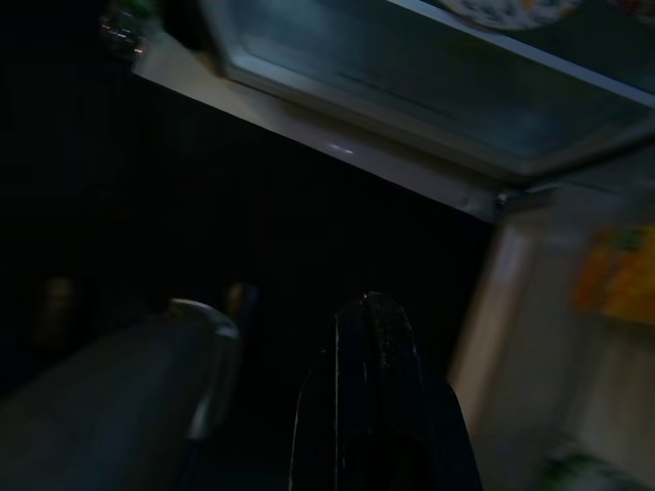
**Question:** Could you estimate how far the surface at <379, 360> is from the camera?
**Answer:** 74 mm.

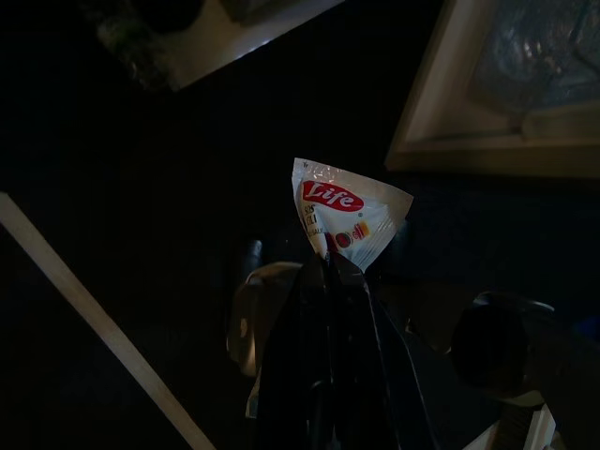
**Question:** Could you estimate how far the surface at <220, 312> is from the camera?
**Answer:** 598 mm.

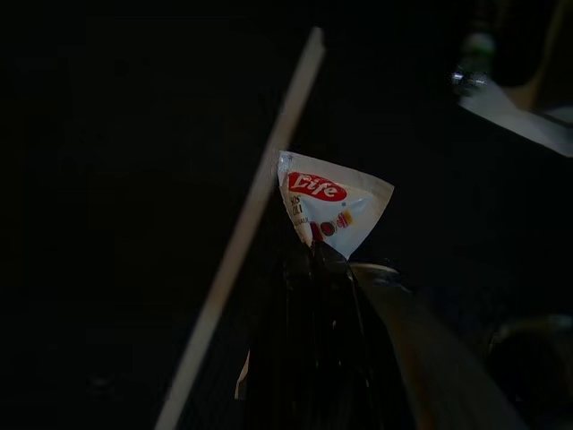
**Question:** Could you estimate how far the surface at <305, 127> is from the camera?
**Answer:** 589 mm.

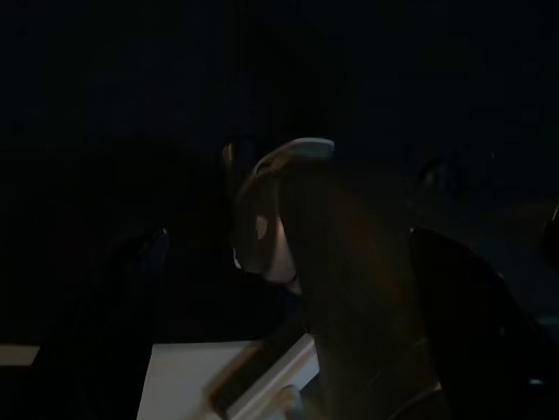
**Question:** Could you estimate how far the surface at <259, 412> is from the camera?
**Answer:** 603 mm.

